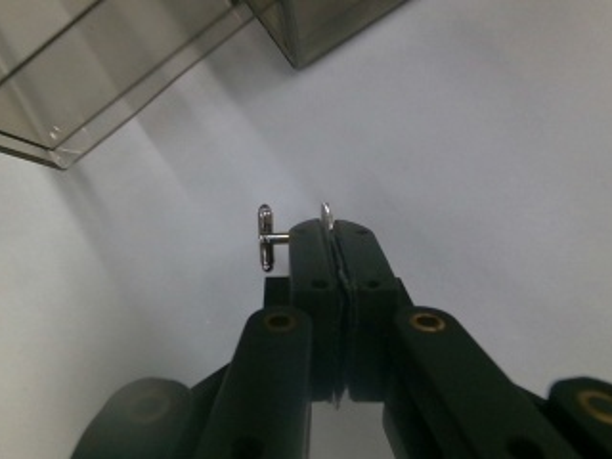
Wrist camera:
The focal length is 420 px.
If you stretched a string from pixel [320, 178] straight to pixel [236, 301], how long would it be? around 0.048 metres
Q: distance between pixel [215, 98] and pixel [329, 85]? around 0.039 metres
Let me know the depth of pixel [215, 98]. around 0.142 metres
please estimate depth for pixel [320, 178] around 0.135 metres
